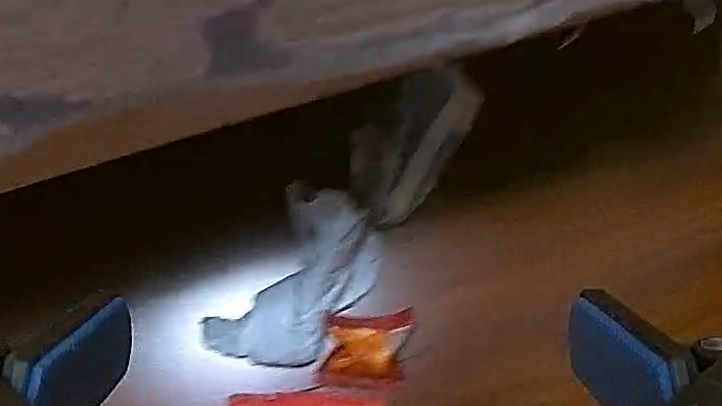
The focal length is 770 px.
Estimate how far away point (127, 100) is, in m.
0.261
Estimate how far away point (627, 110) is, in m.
0.562
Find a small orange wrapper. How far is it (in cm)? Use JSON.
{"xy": [365, 343], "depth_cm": 49.4}
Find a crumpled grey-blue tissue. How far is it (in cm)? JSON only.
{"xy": [304, 291], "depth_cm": 50.1}
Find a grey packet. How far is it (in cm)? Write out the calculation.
Pixel: (416, 138)
Edges: (357, 200), (469, 77)
Size in the image = sqrt((469 - 357)^2 + (200 - 77)^2) = 166 px
Real size ≈ 11.8 cm
Distance = focal length * real size / size in the image = 770 * 11.8 / 166 = 54.7 cm
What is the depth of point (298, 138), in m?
0.539
